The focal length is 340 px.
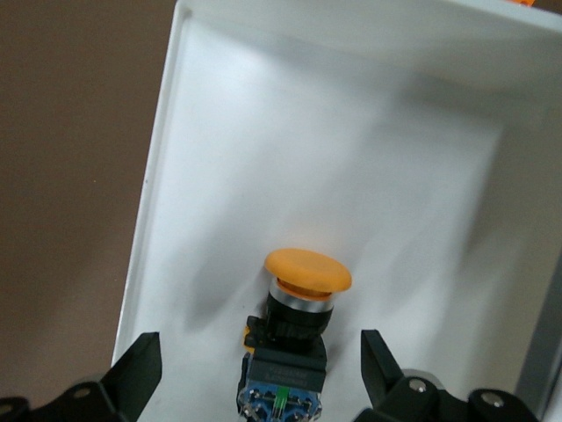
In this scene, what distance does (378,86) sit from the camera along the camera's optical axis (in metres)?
0.162

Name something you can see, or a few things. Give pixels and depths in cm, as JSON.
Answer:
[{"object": "button", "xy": [303, 299], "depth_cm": 14.9}]

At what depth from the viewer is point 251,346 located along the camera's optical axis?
0.149m

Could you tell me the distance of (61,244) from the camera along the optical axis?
1.205 ft

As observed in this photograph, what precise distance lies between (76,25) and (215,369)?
355mm

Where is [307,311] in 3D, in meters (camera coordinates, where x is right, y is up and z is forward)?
(0.011, -0.044, 0.150)

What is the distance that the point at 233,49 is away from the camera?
0.507 ft

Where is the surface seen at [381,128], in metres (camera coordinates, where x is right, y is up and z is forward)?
(0.048, 0.041, 0.165)

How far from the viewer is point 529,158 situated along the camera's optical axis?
17.2 centimetres

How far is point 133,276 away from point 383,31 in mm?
158

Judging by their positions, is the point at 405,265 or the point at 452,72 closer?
the point at 452,72

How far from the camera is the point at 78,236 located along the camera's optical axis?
1.205ft

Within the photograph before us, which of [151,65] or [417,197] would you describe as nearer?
[417,197]

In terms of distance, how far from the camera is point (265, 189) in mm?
166

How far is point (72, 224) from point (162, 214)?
0.263 m

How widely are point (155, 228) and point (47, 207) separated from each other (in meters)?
0.273

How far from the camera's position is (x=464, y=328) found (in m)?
0.185
